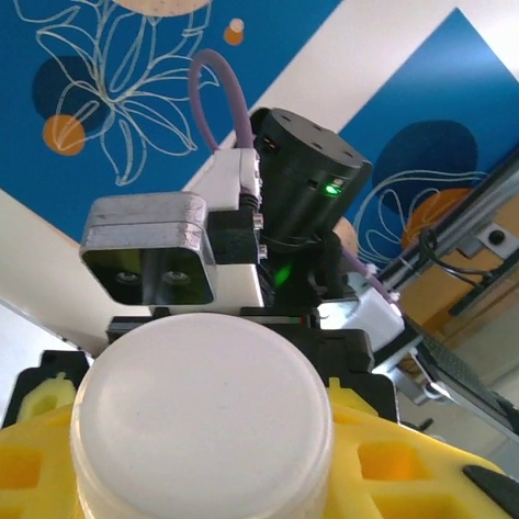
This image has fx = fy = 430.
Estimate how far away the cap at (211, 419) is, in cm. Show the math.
Real size ≈ 3.8 cm
Endpoints: (71, 421), (330, 418)
Size in the image = √((330 - 71)² + (421 - 418)²) = 259 px
Distance = focal length · real size / size in the image = 430 · 3.8 / 259 = 6.3 cm
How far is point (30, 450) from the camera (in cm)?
6.9
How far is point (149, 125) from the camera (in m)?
0.634
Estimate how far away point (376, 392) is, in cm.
14.9
